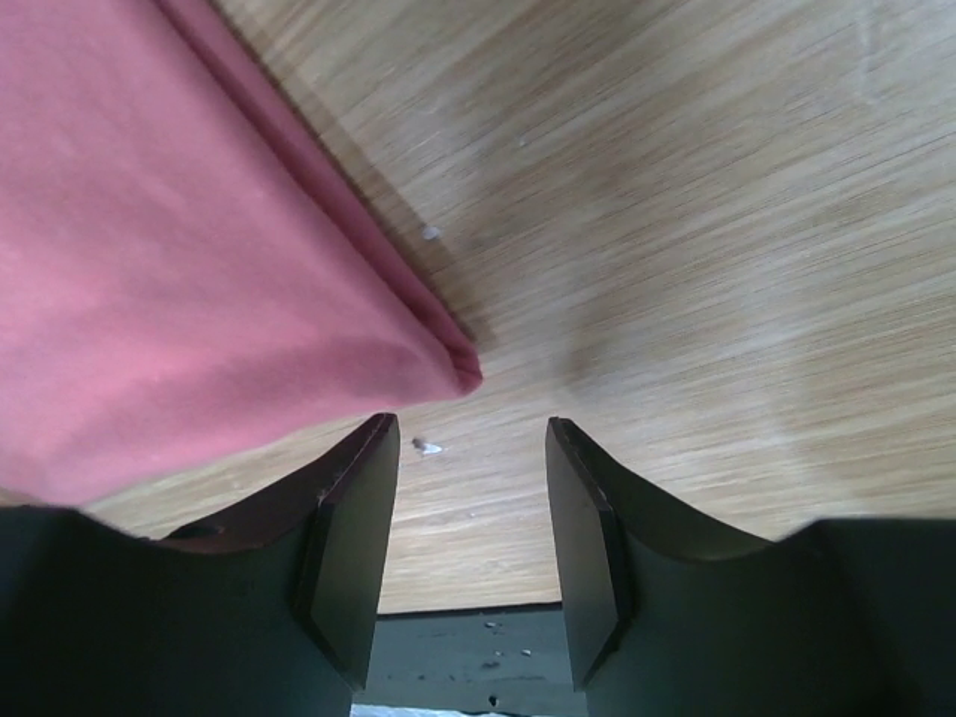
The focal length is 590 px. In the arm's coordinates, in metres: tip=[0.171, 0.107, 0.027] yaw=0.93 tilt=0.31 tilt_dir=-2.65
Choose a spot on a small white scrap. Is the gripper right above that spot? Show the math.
Small white scrap: at (429, 448)
Spot straight below the gripper: (487, 383)
Offset right in the image ≈ -0.019 m
Offset up in the image ≈ -0.035 m
Image right, in the arm's axes = (cos(yaw), sin(yaw)) = (cos(0.93), sin(0.93)) = (0.598, 0.802)
Image up, in the arm's axes = (-sin(yaw), cos(yaw)) = (-0.802, 0.598)
Move = offset right · image right + offset up · image up = -0.019 · (0.598, 0.802) + (-0.035) · (-0.802, 0.598) = (0.017, -0.036) m
Target = tip + move = (0.171, 0.107) + (0.017, -0.036) = (0.188, 0.071) m
Distance to move = √(0.017² + (-0.036)²) = 0.040 m
Lined up (within 0.02 m)? 0.040 ≥ 0.02, so no
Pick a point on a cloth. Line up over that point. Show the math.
Cloth: at (206, 302)
Spot straight below the gripper: (487, 383)
Offset right in the image ≈ -0.073 m
Offset up in the image ≈ 0.022 m
Image right, in the arm's axes = (cos(yaw), sin(yaw)) = (cos(0.93), sin(0.93)) = (0.598, 0.802)
Image up, in the arm's axes = (-sin(yaw), cos(yaw)) = (-0.802, 0.598)
Move = offset right · image right + offset up · image up = -0.073 · (0.598, 0.802) + 0.022 · (-0.802, 0.598) = (-0.061, -0.045) m
Target = tip + move = (0.171, 0.107) + (-0.061, -0.045) = (0.110, 0.062) m
Distance to move = √((-0.061)² + (-0.045)²) = 0.076 m
Lined up to begin with (within 0.02 m)? 0.076 ≥ 0.02, so no
